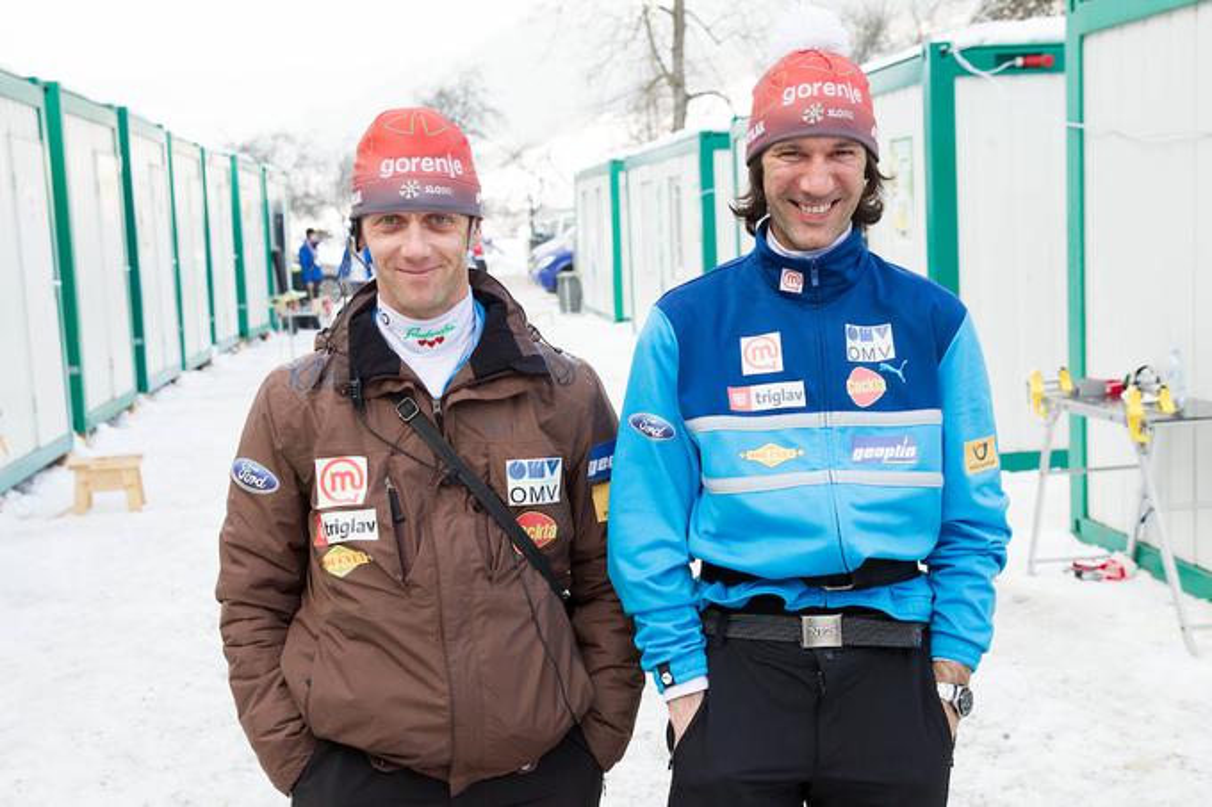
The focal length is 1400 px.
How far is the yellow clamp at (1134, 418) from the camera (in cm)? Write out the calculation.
Endpoints: (1129, 385), (1141, 445)
True size ≈ 24.9 cm
Apparent size = √((1141 - 1129)² + (445 - 385)²) = 61 px
Depth = focal length · true size / apparent size = 1400 · 24.9 / 61 = 571.5 cm
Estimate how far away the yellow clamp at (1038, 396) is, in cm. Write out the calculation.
Endpoints: (1035, 370), (1038, 416)
True size ≈ 21.4 cm
Apparent size = √((1038 - 1035)² + (416 - 370)²) = 46 px
Depth = focal length · true size / apparent size = 1400 · 21.4 / 46 = 651.3 cm
